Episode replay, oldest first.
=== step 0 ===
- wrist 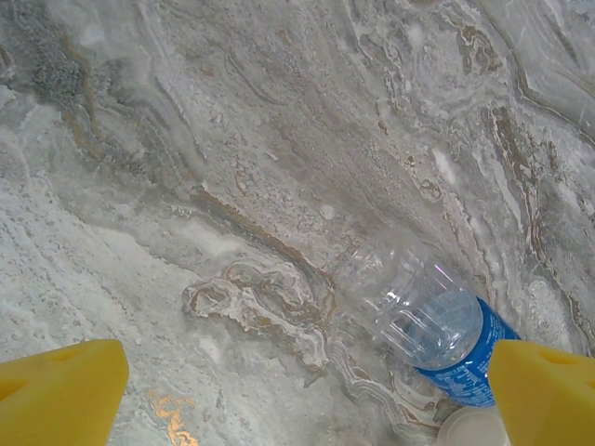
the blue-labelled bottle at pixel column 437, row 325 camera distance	23.1 centimeters.
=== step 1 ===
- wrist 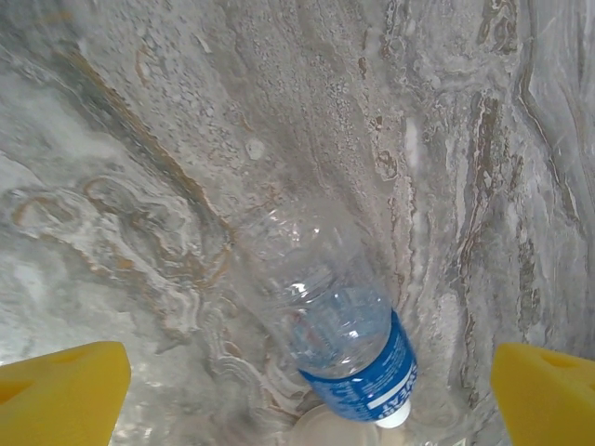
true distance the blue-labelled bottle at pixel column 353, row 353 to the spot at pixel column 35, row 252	14.9 centimeters.
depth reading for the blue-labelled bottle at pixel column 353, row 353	18.0 centimeters.
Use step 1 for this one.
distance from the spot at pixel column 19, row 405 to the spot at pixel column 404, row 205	23.3 centimeters.
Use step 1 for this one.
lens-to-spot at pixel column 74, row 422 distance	7.5 centimeters.
